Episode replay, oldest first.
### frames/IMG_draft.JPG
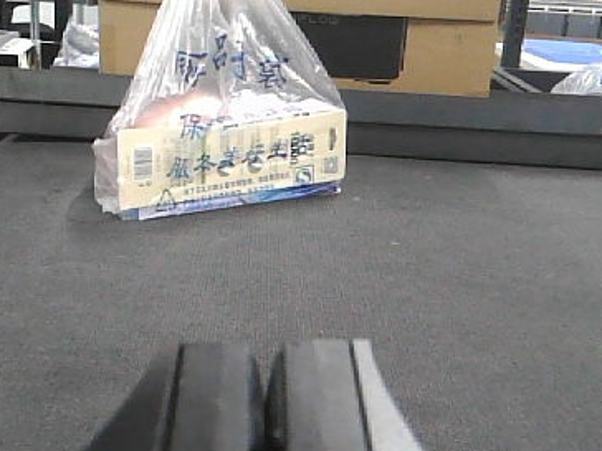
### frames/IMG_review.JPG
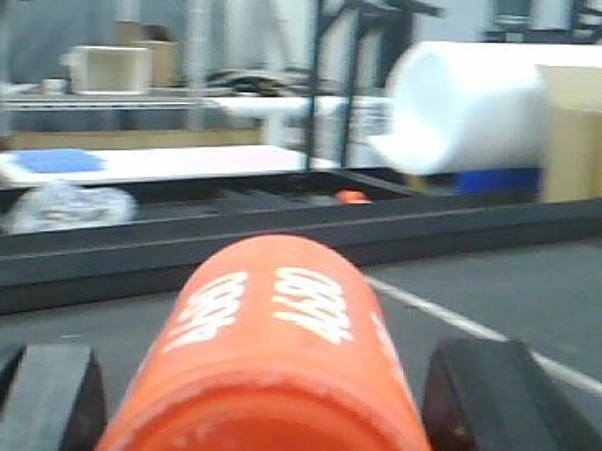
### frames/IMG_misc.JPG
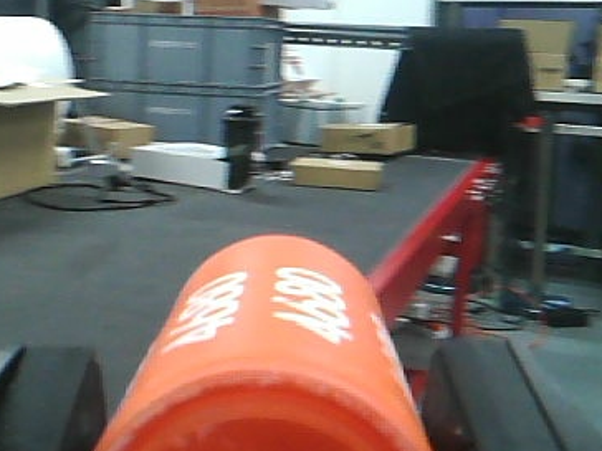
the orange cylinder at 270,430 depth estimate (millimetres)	95
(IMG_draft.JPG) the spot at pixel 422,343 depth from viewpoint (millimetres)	513
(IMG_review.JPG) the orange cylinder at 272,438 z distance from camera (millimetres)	97
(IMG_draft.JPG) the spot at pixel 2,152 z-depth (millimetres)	855
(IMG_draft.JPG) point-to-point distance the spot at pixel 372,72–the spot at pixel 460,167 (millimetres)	145
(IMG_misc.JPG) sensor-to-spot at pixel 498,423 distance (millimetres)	94
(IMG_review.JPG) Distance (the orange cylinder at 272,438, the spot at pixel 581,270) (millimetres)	1477
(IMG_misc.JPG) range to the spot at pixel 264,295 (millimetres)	128
